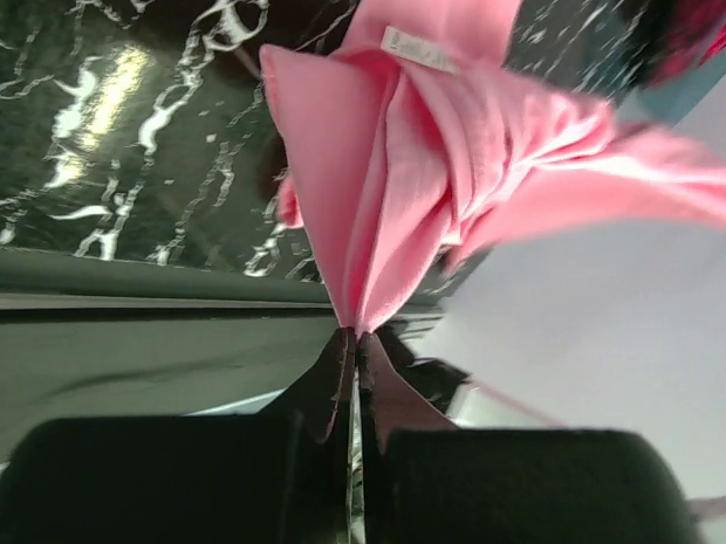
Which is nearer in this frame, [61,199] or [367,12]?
[61,199]

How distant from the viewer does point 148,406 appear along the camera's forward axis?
0.362 meters

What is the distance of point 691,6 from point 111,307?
69.1cm

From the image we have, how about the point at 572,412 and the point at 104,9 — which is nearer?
the point at 104,9

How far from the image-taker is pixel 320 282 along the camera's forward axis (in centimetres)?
43.7

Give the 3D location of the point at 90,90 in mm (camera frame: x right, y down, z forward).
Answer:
(-102, -68, 170)

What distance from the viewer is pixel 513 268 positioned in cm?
89.2

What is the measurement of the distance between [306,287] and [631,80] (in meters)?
0.636

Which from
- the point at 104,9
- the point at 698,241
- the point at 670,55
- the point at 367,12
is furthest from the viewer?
the point at 698,241

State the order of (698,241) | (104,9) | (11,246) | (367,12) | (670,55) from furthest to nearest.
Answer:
1. (698,241)
2. (670,55)
3. (367,12)
4. (11,246)
5. (104,9)

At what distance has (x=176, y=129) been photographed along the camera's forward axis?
0.208 metres

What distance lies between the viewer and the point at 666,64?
644mm

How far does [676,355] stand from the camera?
770 mm

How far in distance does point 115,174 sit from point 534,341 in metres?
0.815

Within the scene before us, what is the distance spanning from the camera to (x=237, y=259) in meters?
0.313

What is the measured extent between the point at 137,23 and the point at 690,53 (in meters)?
0.688

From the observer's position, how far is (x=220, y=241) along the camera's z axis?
0.943 ft

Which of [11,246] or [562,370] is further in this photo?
[562,370]

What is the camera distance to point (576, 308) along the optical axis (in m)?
0.840

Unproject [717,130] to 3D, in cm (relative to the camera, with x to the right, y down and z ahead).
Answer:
(60.3, -24.1, 76.8)

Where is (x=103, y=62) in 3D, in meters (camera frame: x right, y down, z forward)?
(-0.095, -0.077, 0.166)

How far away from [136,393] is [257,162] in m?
0.203

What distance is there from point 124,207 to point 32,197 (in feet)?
0.131
